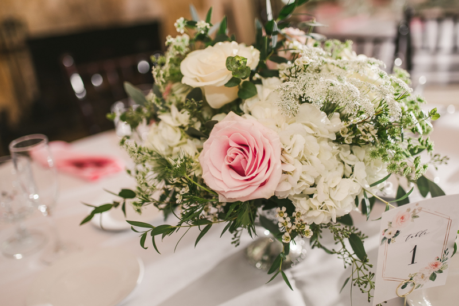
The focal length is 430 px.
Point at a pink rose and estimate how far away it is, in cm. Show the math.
Position in the image: (241, 160)
Edges: (231, 112), (251, 199)
Size in the image = √((251 − 231)² + (199 − 112)²) = 89 px
Physical size ≈ 9.5 cm
Distance = focal length × physical size / size in the image = 430 × 9.5 / 89 = 45.9 cm
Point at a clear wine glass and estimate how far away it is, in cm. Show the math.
Position in the image: (40, 183)
Edges: (26, 136), (59, 257)
Size in the image = √((59 − 26)² + (257 − 136)²) = 125 px
Physical size ≈ 18.4 cm
Distance = focal length × physical size / size in the image = 430 × 18.4 / 125 = 63.3 cm
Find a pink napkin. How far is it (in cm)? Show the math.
Position in the image: (78, 161)
Edges: (32, 151), (123, 168)
Size in the image = √((123 − 32)² + (168 − 151)²) = 93 px
Physical size ≈ 18.8 cm
Distance = focal length × physical size / size in the image = 430 × 18.8 / 93 = 86.9 cm
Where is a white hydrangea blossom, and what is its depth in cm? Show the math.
Position in the image: (314, 158)
Edges: (257, 85), (353, 207)
Size in the image = √((353 − 257)² + (207 − 85)²) = 155 px
Physical size ≈ 17.0 cm
Distance = focal length × physical size / size in the image = 430 × 17.0 / 155 = 47.2 cm
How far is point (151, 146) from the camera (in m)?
0.555
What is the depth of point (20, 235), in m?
0.685
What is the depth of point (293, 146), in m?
0.465
